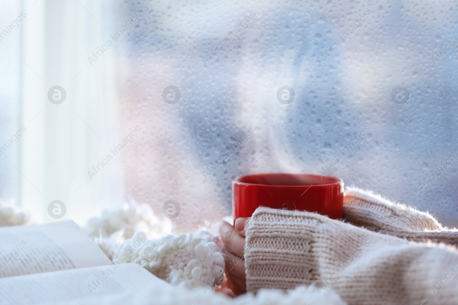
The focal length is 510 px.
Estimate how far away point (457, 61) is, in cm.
55.6
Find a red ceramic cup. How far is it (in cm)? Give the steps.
Pixel: (288, 193)
Endpoints: (232, 193), (343, 194)
Apparent size = sqrt((343 - 232)^2 + (194 - 193)^2) = 111 px
Actual size ≈ 9.3 cm
Distance = focal length * actual size / apparent size = 510 * 9.3 / 111 = 42.7 cm
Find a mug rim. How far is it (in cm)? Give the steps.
Pixel: (263, 174)
Endpoints: (233, 179), (342, 180)
Apparent size = sqrt((342 - 233)^2 + (180 - 179)^2) = 109 px
Actual size ≈ 9.6 cm
Distance = focal length * actual size / apparent size = 510 * 9.6 / 109 = 44.9 cm
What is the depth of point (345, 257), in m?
0.38
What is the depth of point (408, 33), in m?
0.57
